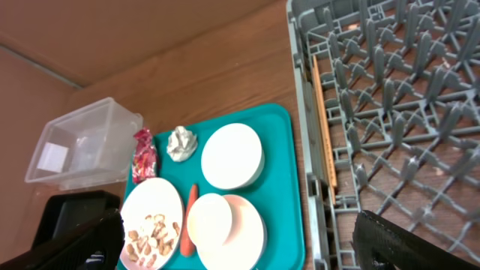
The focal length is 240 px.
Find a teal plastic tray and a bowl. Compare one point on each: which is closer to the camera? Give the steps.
Teal plastic tray: at (272, 193), depth ≈ 41.3 cm
Bowl: at (208, 220), depth ≈ 35.1 cm
Comparison: 35.1 < 41.3
Closer: bowl
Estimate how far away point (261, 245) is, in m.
0.34
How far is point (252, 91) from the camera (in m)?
0.52
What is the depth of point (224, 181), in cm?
41.8
